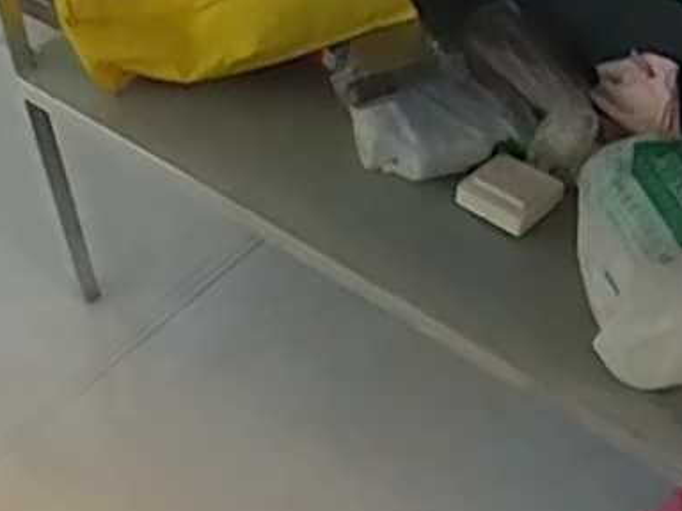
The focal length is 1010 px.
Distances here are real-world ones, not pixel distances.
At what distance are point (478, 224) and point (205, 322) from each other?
0.561 metres

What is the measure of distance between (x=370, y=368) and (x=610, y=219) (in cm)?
54.9

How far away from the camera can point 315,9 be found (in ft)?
3.661

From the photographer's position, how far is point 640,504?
1.000 metres

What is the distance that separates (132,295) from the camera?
1582mm

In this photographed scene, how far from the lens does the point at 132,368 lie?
5.435 feet

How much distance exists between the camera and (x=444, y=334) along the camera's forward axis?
3.403 ft

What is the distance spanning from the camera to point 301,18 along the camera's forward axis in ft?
3.710

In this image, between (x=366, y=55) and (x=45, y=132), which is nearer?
(x=366, y=55)

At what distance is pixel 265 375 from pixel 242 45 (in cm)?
55.1

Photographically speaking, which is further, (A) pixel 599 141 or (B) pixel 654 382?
(A) pixel 599 141

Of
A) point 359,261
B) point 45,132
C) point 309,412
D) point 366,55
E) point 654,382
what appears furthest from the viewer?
point 309,412

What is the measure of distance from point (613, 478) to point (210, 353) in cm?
74.0

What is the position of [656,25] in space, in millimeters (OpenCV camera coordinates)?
(335, -245, 1058)

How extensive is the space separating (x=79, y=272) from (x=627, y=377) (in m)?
0.948

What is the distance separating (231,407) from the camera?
5.231 feet

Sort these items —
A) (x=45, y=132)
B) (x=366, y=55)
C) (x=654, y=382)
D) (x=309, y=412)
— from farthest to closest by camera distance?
1. (x=309, y=412)
2. (x=45, y=132)
3. (x=366, y=55)
4. (x=654, y=382)

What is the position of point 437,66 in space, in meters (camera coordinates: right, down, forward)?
(0.102, -0.200, 1.067)

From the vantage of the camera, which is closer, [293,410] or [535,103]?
[535,103]

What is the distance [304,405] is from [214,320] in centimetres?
18.6

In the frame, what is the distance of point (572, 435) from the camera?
991 mm

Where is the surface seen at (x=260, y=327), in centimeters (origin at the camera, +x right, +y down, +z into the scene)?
(-11.8, 10.6, 150.1)

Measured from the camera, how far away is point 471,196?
1.137 meters
